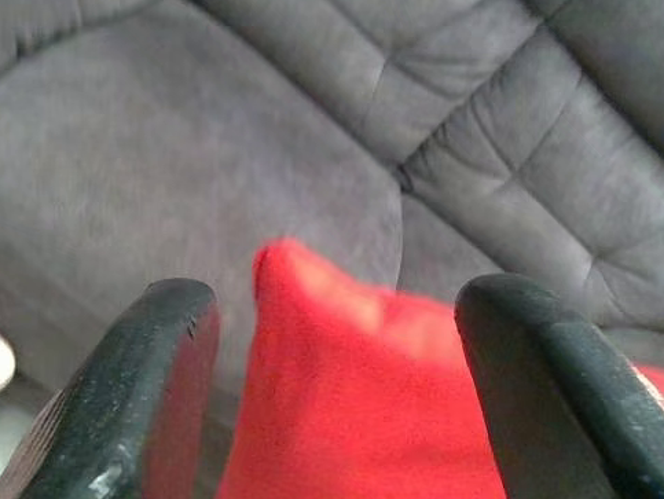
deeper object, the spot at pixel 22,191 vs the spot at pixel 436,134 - The spot at pixel 436,134
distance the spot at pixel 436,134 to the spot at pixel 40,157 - 64 cm
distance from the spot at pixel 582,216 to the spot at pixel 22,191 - 85 cm
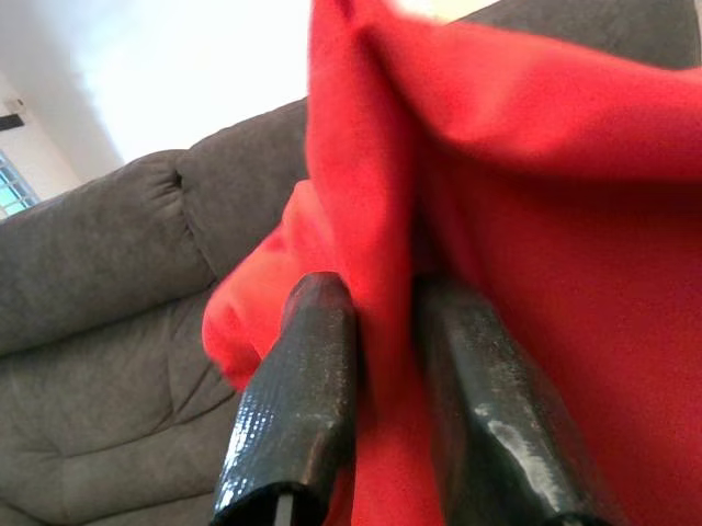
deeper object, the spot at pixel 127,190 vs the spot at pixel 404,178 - The spot at pixel 127,190
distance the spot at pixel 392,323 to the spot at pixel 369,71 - 4 cm
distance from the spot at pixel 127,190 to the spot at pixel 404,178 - 65 cm
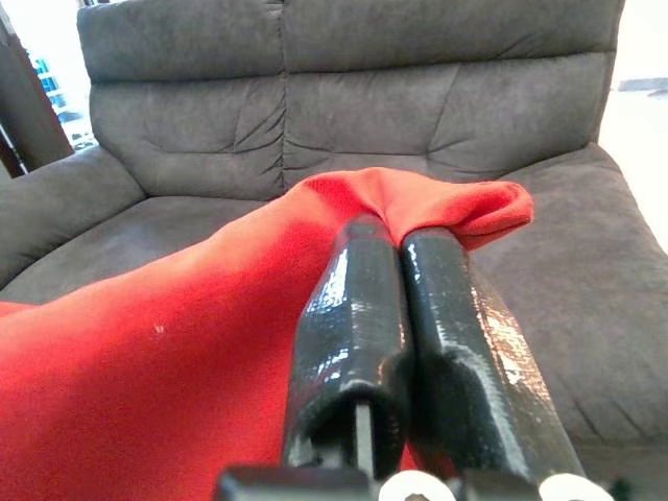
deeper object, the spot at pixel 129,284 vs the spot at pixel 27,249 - The spot at pixel 27,249
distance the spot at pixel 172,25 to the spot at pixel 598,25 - 95 cm
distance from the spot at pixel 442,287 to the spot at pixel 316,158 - 98 cm
